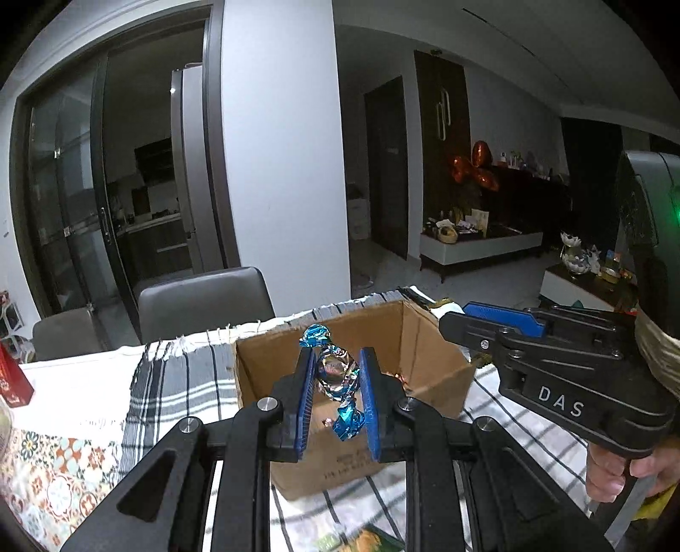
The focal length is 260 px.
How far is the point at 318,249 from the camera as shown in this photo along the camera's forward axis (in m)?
1.420

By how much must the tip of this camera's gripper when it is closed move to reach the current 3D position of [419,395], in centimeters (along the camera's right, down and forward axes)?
(7.2, 5.9, 7.6)

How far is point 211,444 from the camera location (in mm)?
64

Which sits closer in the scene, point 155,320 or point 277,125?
point 155,320

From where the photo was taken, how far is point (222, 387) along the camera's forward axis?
414 millimetres

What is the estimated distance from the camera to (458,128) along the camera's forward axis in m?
2.099

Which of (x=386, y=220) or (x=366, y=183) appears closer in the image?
(x=386, y=220)

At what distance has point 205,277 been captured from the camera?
61.6 cm

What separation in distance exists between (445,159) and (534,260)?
1875 mm

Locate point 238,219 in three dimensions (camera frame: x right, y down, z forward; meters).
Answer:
(-0.490, -0.346, 1.206)

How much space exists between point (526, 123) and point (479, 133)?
1152 mm

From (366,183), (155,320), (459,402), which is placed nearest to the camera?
(459,402)

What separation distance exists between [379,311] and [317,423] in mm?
183

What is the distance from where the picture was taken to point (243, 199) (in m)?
1.174

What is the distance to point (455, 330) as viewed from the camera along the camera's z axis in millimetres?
142

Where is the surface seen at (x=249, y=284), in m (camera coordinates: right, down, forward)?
(-0.220, -0.011, 0.636)

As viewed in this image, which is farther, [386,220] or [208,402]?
[386,220]

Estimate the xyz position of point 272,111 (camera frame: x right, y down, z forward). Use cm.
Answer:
(-31.0, -85.8, 102.9)

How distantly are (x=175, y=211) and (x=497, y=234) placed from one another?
12.663ft

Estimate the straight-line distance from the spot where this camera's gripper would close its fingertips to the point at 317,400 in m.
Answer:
0.275

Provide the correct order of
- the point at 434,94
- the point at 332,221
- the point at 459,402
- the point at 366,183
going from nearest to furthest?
the point at 459,402 → the point at 332,221 → the point at 434,94 → the point at 366,183

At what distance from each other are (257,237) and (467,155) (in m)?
2.342

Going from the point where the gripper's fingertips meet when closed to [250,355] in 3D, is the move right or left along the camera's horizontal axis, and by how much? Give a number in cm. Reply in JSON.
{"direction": "left", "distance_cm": 10.4}

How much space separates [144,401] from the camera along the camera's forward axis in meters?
0.360

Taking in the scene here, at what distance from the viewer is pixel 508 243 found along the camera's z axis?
2.473m

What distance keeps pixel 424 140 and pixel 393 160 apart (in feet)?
2.105

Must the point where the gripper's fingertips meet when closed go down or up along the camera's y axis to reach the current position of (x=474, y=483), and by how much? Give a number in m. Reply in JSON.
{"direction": "down", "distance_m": 0.020}
